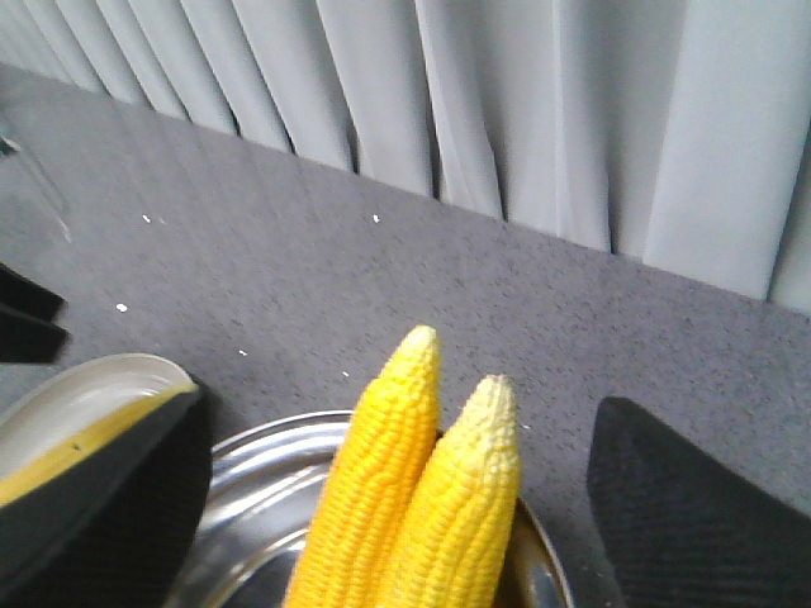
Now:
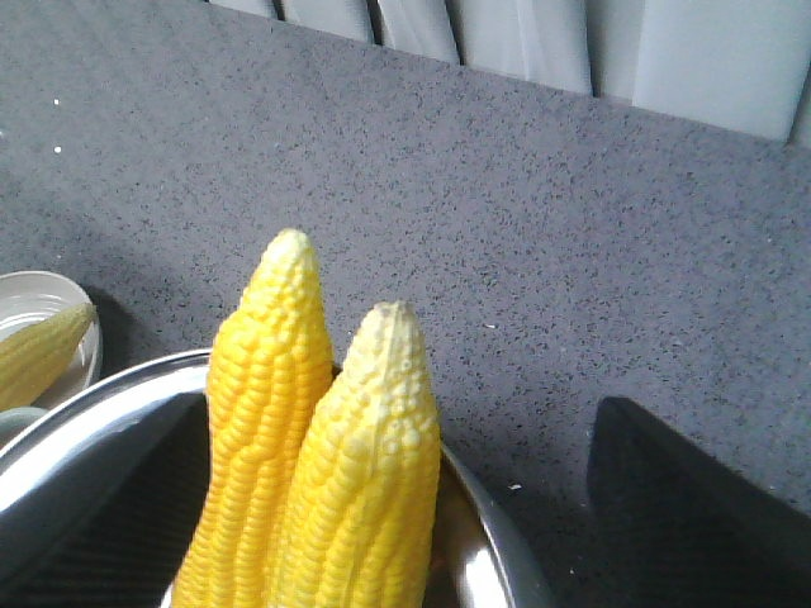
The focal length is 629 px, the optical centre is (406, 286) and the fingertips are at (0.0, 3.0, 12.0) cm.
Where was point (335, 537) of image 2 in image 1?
[448, 532]
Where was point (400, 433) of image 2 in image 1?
[499, 461]
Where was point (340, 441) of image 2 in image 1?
[459, 463]
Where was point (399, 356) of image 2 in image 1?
[503, 409]
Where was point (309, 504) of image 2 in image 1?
[432, 508]
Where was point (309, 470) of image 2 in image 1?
[434, 484]
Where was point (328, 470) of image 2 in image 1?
[449, 483]
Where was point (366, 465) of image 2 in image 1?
[477, 480]
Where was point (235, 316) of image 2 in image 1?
[379, 381]
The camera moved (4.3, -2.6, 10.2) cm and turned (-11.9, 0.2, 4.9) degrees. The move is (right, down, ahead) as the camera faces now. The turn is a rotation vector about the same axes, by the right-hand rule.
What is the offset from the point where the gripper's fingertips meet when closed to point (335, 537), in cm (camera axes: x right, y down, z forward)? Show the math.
Same point in image 1: (448, 532)
Lens distortion: small
Without the rotation = (448, 532) rotated by (11.9, -0.2, -4.9) degrees = (458, 387)
Disparity in y = 387 − 537 = -150 px
Pixels from centre = 387 − 286 = 101 px
Depth = (focal length × move down − pixels from centre × move ahead) ÷ disparity = (629 × (-2.6) − 101 × 10.2) ÷ (-150) = (-1635.4 − 1030.2) ÷ (-150) = -2665.6 ÷ (-150) = 17.8 cm
Right of the camera = (x − centre x) × depth ÷ focal length = (335 − 406) × 17.8 ÷ 629 = -2.0 cm
Down from the camera = (y − centre y) × depth ÷ focal length = (537 − 286) × 17.8 ÷ 629 = 7.1 cm
Offset = (right, down, depth) − fingertips = (-2.0, 7.1, 17.8) − (0.0, 3.0, 12.0) = (-2.0, 4.1, 5.8) cm
Between the fingers? no
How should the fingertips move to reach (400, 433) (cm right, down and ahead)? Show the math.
Same point in image 1: (499, 461)
Lens distortion: small
Without the rotation = (499, 461) rotated by (11.9, -0.2, -4.9) degrees = (502, 318)
Disparity in y = 318 − 433 = -115 px
Pixels from centre = 318 − 286 = 32 px
Depth = (focal length × move down − pixels from centre × move ahead) ÷ disparity = (629 × (-2.6) − 32 × 10.2) ÷ (-115) = (-1635.4 − 326.4) ÷ (-115) = -1961.8 ÷ (-115) = 17.1 cm
Right of the camera = (x − centre x) × depth ÷ focal length = (400 − 406) × 17.1 ÷ 629 = -0.2 cm
Down from the camera = (y − centre y) × depth ÷ focal length = (433 − 286) × 17.1 ÷ 629 = 4.0 cm
Offset = (right, down, depth) − fingertips = (-0.2, 4.0, 17.1) − (0.0, 3.0, 12.0) = (-0.2, 1.0, 5.1) cm
Between the fingers? no
